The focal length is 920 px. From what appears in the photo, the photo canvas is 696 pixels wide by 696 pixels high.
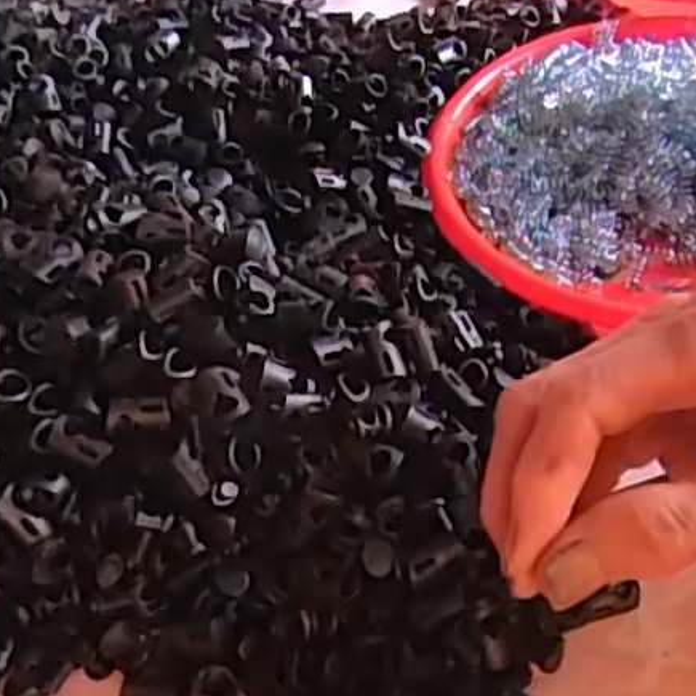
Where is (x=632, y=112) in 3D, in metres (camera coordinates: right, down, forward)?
(0.129, -0.106, 0.396)

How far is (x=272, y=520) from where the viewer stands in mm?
286

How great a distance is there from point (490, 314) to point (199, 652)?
163 mm

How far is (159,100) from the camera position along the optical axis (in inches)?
18.60

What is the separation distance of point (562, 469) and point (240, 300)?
13.5 cm

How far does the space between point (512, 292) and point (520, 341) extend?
23mm

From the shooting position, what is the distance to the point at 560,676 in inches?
10.66

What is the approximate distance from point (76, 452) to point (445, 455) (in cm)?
11.5

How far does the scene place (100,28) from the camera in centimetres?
51.2

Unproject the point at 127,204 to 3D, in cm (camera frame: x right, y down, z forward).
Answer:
(-8.3, -5.6, 36.8)

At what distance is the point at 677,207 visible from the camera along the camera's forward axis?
38.3cm

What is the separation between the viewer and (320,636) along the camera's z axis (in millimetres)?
279

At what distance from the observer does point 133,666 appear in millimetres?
293

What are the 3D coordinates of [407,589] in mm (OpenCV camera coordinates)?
(19, 72, 273)

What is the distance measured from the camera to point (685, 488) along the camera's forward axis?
0.213 m

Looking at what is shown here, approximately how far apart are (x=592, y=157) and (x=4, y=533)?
27.5cm

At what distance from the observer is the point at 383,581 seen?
280 millimetres
